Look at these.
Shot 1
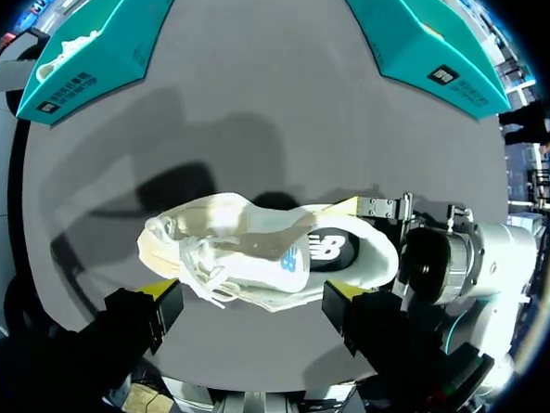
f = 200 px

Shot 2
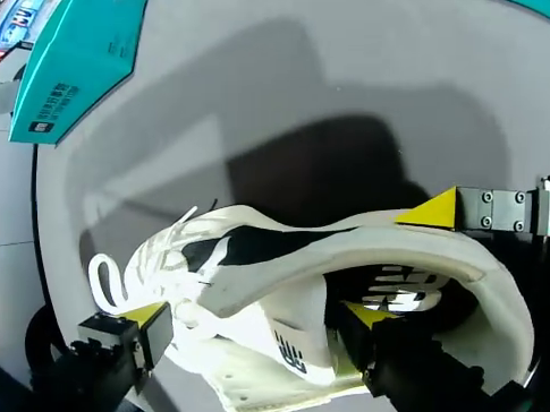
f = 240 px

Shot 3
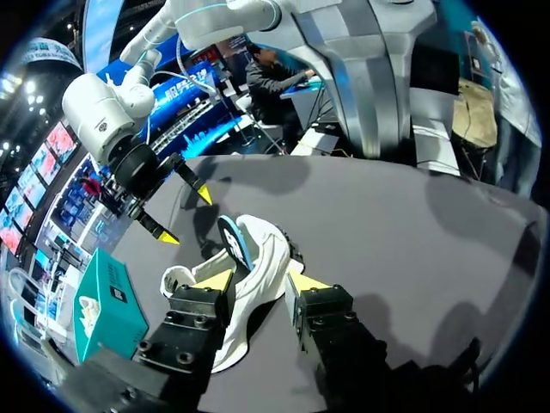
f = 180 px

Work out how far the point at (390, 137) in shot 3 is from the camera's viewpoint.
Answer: 55.4 cm.
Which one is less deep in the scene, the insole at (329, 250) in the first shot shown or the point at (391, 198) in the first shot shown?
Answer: the insole at (329, 250) in the first shot shown
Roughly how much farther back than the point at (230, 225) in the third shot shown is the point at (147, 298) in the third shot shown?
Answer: 16.9 cm behind.
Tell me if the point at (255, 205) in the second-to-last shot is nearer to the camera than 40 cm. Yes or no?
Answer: Yes.
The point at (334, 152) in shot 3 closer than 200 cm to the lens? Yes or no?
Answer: Yes.
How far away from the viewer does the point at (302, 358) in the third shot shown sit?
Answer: I'd estimate 18.5 cm.
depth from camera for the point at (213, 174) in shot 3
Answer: Looks like 63.3 cm.
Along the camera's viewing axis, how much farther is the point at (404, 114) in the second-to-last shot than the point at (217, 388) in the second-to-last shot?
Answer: Just about 7.1 cm.
